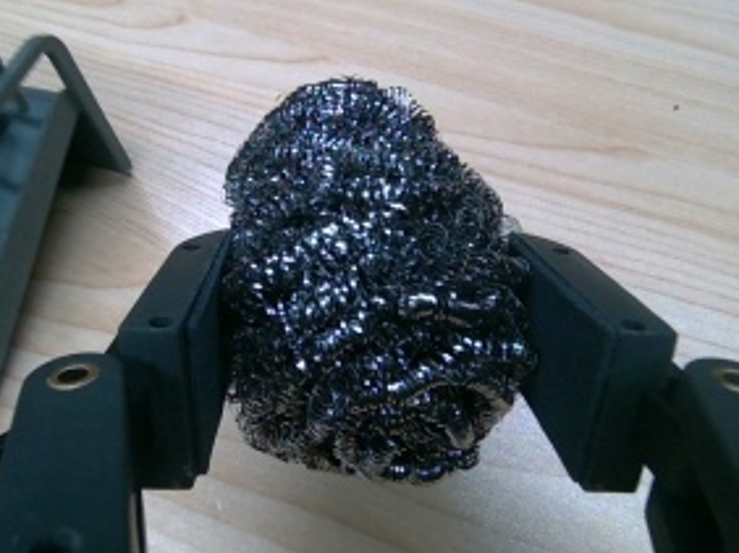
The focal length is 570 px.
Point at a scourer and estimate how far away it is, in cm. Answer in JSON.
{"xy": [376, 273], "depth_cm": 7.7}
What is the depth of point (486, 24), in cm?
21.2
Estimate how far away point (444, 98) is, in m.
0.20
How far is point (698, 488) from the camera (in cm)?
6.4
